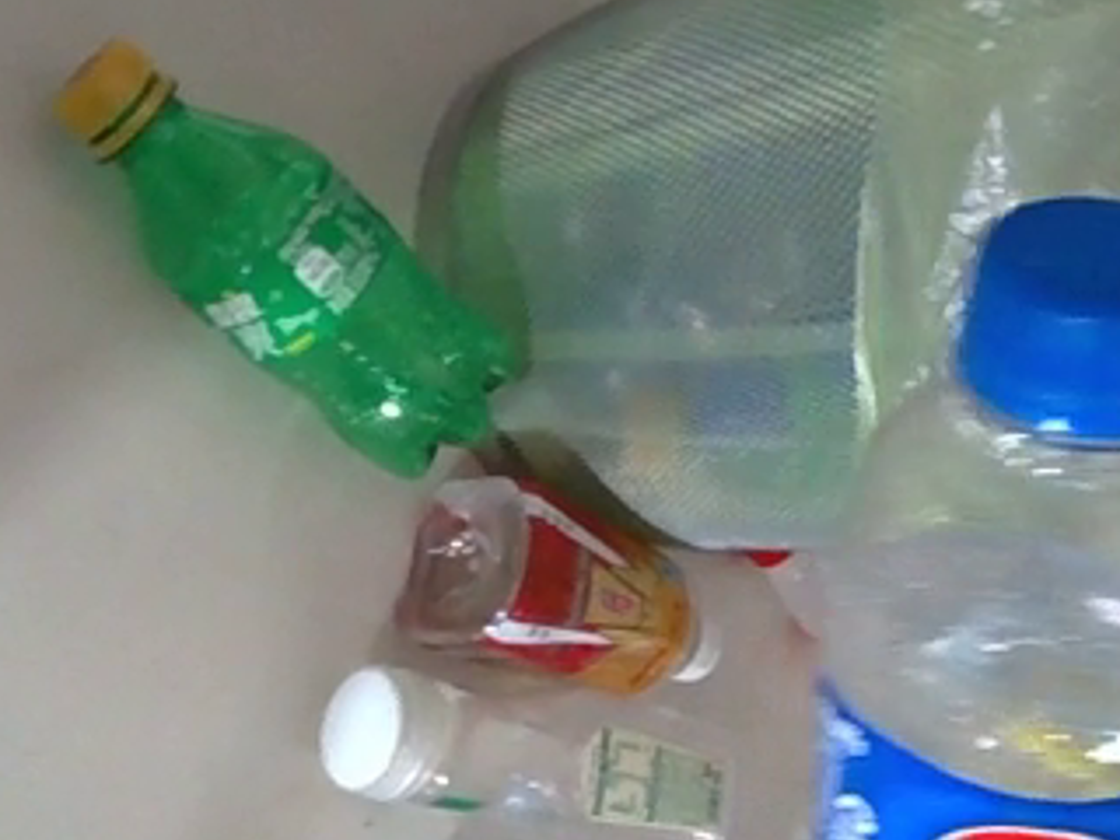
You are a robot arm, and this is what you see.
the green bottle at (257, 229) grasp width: 55 millimeters
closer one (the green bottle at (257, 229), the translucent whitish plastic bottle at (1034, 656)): The translucent whitish plastic bottle
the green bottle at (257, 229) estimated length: 161 millimeters
